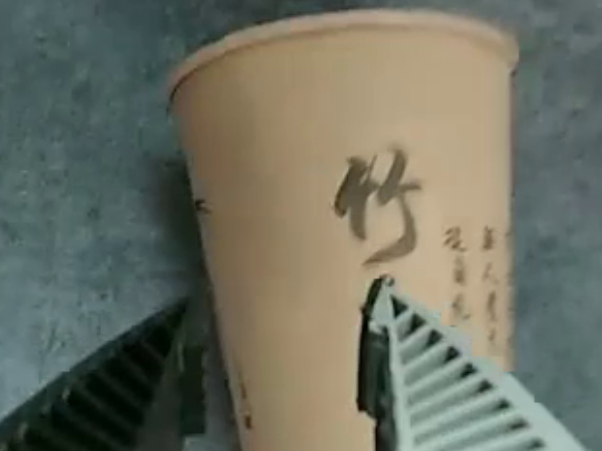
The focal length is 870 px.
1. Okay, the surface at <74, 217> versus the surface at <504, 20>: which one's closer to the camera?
surface at <74, 217>
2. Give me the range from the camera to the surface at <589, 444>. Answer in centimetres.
21.1
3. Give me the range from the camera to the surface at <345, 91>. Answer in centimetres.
15.3
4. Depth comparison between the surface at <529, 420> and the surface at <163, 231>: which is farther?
surface at <163, 231>
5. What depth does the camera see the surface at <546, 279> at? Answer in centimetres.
22.2
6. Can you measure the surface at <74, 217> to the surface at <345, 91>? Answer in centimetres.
8.6
